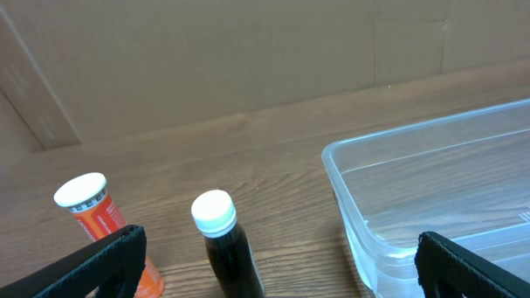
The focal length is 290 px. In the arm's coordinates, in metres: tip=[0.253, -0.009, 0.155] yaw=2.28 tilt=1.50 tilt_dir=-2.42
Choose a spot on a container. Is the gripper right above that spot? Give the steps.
Container: at (452, 176)
Where the gripper would land: below the picture
Offset right in the picture: about 0.184 m
Offset up in the picture: about 0.210 m
Picture right, in the arm's axes = (cos(yaw), sin(yaw)) = (cos(2.28), sin(2.28)) = (-0.651, 0.759)
Picture up, in the arm's axes = (-sin(yaw), cos(yaw)) = (-0.759, -0.651)
Move = offset right * picture right + offset up * picture up = 0.184 * (-0.651, 0.759) + 0.210 * (-0.759, -0.651) = (-0.279, 0.003) m
Goal = tip + move = (0.253, -0.009) + (-0.279, 0.003) = (-0.026, -0.006) m
Distance to move = sqrt((-0.279)^2 + 0.003^2) = 0.279 m
Lined up (within 0.02 m)? 0.279 >= 0.02, so no
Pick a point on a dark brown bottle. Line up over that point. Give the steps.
Dark brown bottle: at (214, 213)
Where the gripper would land: below the picture
Offset right in the picture: about -0.056 m
Offset up in the picture: about 0.078 m
Picture right, in the arm's axes = (cos(yaw), sin(yaw)) = (cos(2.28), sin(2.28)) = (-0.651, 0.759)
Picture up, in the arm's axes = (-sin(yaw), cos(yaw)) = (-0.759, -0.651)
Move = offset right * picture right + offset up * picture up = -0.056 * (-0.651, 0.759) + 0.078 * (-0.759, -0.651) = (-0.023, -0.093) m
Goal = tip + move = (0.253, -0.009) + (-0.023, -0.093) = (0.230, -0.102) m
Distance to move = sqrt((-0.023)^2 + (-0.093)^2) = 0.096 m
Lined up to begin with (within 0.02 m)? 0.096 >= 0.02, so no
